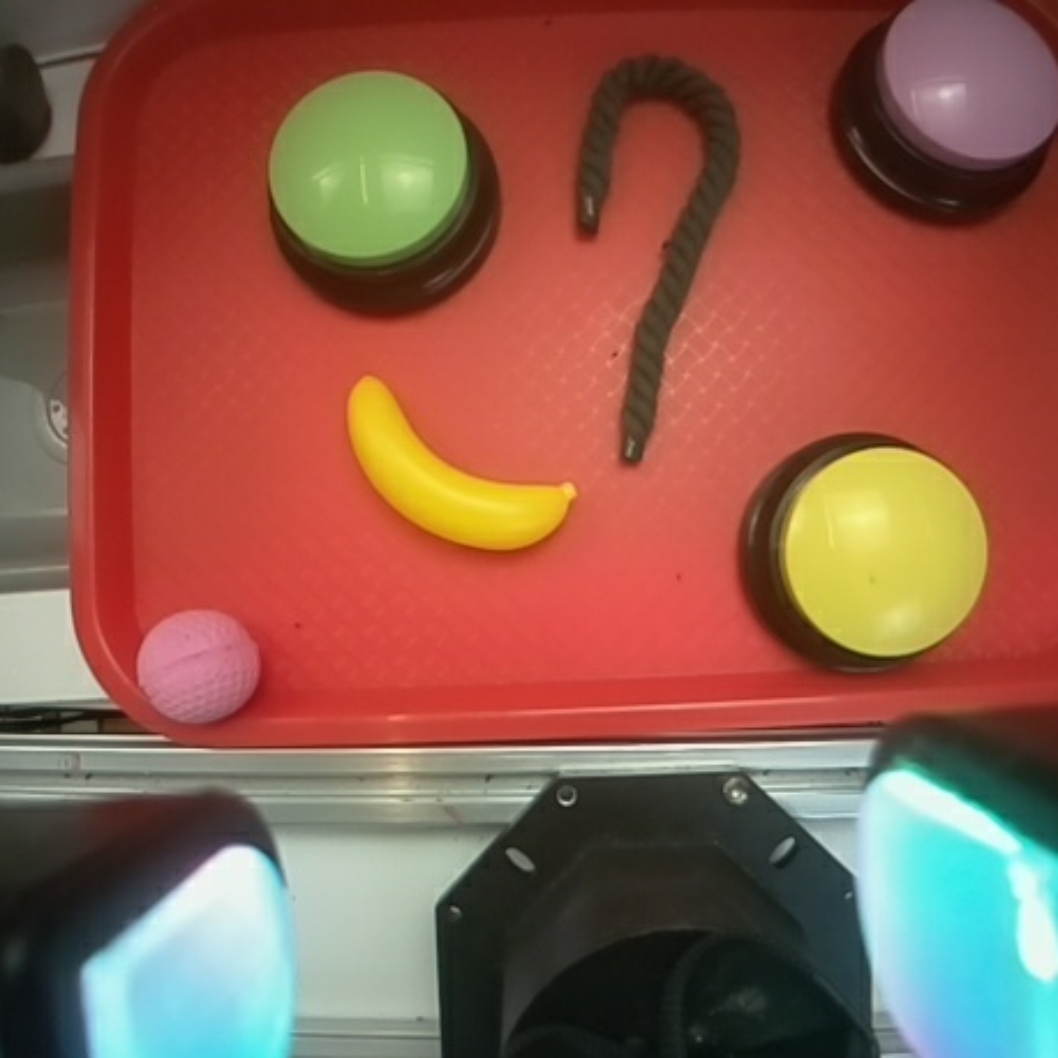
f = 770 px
<question>If sunlight bounced off a mirror at the pink textured ball and landed on the green button @ (370,169), which way in the frame would the reflected light travel, right or left?</question>
<answer>right</answer>
<question>Which side of the glossy yellow toy banana is the pink button @ (966,79) on, left or right?</question>
<answer>right</answer>
<question>If I pad the canvas so the pink button @ (966,79) ends up centred, which side needs the extra padding, left or right?</question>
<answer>right</answer>
<question>Horizontally speaking, is the pink textured ball between the green button @ (370,169) and the right edge of the image?</question>
<answer>no</answer>
<question>Turning the image 90 degrees clockwise, in which half would the yellow button @ (878,553) land, top or bottom?</question>
<answer>bottom</answer>
<question>The arm sets a ruler down so it separates the glossy yellow toy banana from the yellow button @ (878,553). Which side of the ruler is the glossy yellow toy banana on in the image, right or left?</question>
<answer>left</answer>
